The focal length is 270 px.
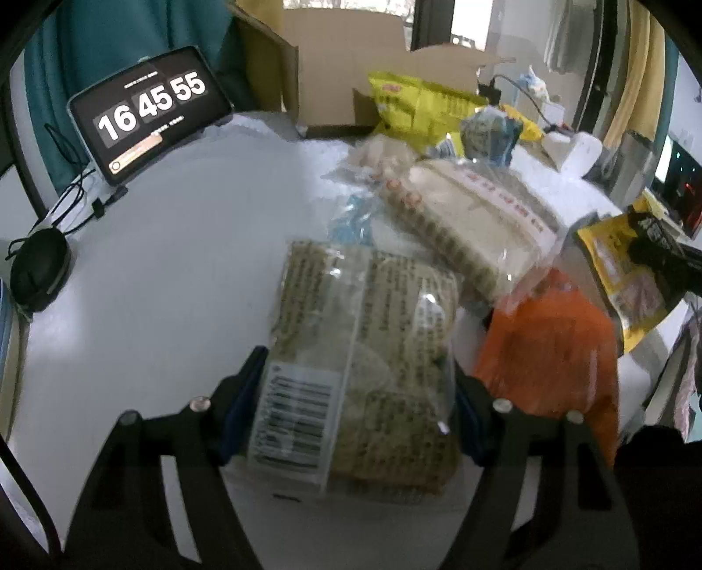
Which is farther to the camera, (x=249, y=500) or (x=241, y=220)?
(x=241, y=220)

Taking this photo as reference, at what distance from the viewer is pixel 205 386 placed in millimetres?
115

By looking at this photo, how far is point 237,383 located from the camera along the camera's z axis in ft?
0.277

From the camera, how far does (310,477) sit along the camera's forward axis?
0.070m

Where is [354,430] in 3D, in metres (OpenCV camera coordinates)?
(0.002, 0.048, 0.078)

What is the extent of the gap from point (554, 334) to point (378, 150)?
0.684 feet

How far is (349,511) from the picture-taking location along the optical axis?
0.276 ft

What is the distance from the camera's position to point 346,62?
9.18 inches

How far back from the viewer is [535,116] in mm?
395

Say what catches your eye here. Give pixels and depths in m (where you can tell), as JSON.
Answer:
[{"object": "black puck", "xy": [40, 272]}, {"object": "white table", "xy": [176, 263], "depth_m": 0.164}, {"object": "orange packet", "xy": [549, 347], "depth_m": 0.103}, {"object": "tablet clock", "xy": [152, 110], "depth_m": 0.246}]

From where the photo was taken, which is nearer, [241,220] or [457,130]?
[241,220]

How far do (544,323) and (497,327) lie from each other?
0.092 ft

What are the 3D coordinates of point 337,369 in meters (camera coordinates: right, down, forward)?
(-0.004, 0.029, 0.088)

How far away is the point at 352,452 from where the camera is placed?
74 millimetres

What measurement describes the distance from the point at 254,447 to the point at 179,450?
2.8cm

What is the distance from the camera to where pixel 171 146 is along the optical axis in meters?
0.286

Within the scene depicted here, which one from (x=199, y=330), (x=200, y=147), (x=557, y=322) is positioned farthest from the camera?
(x=200, y=147)

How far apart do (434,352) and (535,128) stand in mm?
528
